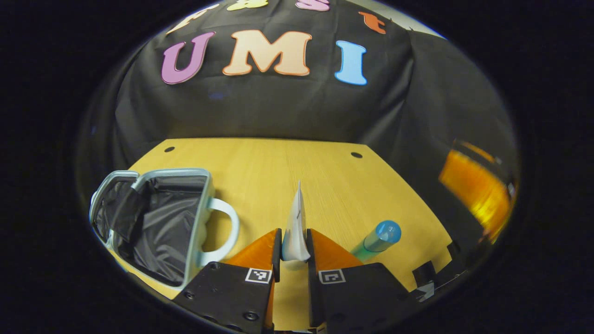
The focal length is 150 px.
**For this image, is the spot at (x=214, y=261) less than 3 cm away from the camera?
A) No
B) Yes**
A

**Tell me the distance from the camera to the spot at (x=352, y=118).
A) 64.1 cm
B) 114.4 cm**
A

**Depth-wise, the spot at (x=293, y=159) or the spot at (x=227, y=206): which comes first?
A) the spot at (x=227, y=206)
B) the spot at (x=293, y=159)**
A

